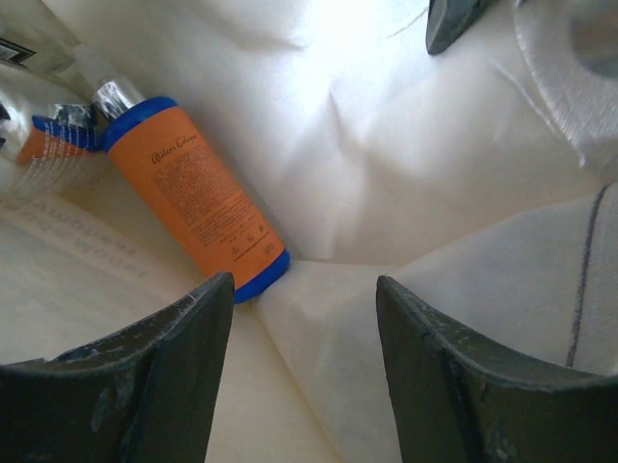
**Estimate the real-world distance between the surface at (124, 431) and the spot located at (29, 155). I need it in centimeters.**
18.9cm

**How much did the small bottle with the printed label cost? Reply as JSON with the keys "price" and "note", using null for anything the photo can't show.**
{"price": null, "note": "The photo can't show what the bottle cost."}

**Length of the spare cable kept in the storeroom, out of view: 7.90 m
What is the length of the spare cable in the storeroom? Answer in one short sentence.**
The spare cable is 7.90 m long.

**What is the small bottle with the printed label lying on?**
A creased, whitish sheet or lining

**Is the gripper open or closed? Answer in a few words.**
It is open

